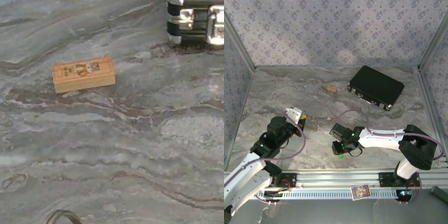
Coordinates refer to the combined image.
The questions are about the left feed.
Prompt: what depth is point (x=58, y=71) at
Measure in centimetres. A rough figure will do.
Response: 44 cm

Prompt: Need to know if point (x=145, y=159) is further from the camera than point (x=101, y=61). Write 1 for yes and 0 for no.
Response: 0

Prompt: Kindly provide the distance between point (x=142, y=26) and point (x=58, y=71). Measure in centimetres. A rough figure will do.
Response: 13 cm

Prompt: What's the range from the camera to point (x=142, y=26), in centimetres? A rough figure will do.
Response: 52 cm

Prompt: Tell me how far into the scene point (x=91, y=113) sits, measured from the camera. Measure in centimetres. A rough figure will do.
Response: 42 cm

